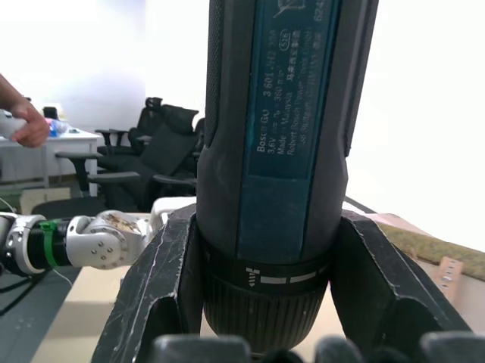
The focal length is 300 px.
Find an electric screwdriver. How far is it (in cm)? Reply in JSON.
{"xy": [286, 63], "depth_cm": 5.8}
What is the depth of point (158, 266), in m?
0.061
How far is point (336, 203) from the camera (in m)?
0.069
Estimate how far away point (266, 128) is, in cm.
6.1
